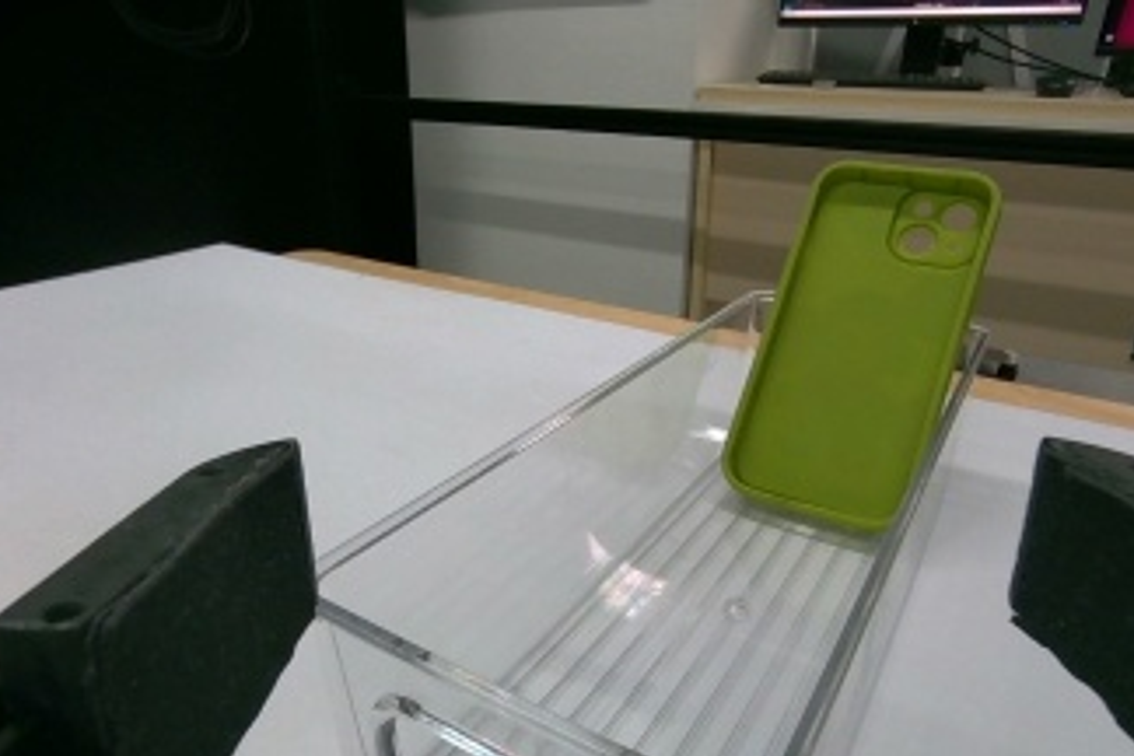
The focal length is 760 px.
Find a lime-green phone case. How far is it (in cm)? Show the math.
Position in the image: (859, 351)
Edges: (805, 512), (919, 170)
Apparent size = sqrt((919 - 805)^2 + (512 - 170)^2) = 360 px
Physical size ≈ 15.0 cm
Depth = focal length * physical size / apparent size = 760 * 15.0 / 360 = 31.7 cm
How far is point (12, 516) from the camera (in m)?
0.297
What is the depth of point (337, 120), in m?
1.560
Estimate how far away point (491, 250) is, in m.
1.844
